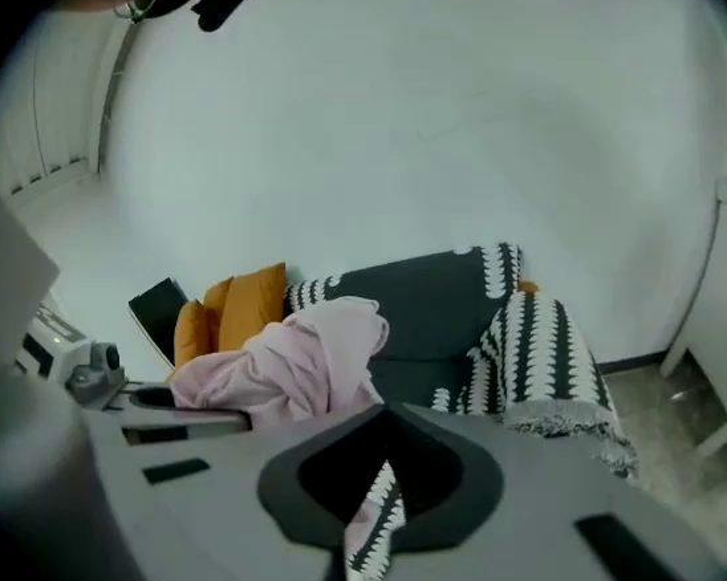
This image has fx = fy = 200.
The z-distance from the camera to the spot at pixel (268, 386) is 0.136 m.
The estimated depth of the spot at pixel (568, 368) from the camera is 0.191 m.
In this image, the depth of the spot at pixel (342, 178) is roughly 0.506 m.
